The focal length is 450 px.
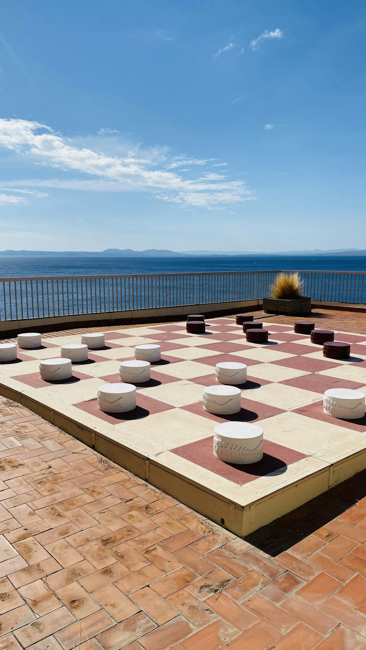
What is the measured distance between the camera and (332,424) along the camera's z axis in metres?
4.92

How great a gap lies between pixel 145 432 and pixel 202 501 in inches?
52.4

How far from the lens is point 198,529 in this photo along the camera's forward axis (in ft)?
10.9

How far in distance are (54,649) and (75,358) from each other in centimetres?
598

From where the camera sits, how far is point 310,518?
11.4 ft

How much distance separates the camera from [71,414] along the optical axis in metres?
5.21

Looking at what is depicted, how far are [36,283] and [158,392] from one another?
28.6ft

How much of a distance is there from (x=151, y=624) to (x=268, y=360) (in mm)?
6078

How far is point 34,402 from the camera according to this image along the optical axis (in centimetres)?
585

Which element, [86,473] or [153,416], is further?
[153,416]

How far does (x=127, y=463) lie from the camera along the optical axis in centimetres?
429

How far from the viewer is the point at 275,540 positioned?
3.20 metres

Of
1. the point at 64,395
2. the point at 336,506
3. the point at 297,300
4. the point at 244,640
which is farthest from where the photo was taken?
the point at 297,300

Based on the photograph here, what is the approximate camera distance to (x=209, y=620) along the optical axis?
245 centimetres

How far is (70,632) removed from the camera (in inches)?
93.3

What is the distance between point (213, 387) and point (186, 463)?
1671 millimetres

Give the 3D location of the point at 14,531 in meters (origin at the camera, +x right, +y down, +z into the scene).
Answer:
(-1.24, 1.52, 3.29)

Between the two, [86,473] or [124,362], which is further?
[124,362]

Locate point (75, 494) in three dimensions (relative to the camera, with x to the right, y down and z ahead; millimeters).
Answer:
(-904, 1436, 3793)

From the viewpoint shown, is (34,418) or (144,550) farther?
(34,418)

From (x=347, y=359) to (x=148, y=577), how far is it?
6.43 meters

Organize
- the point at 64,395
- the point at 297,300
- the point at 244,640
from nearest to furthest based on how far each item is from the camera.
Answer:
the point at 244,640 → the point at 64,395 → the point at 297,300

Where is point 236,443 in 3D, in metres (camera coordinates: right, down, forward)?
(0.47, 1.05, 3.98)
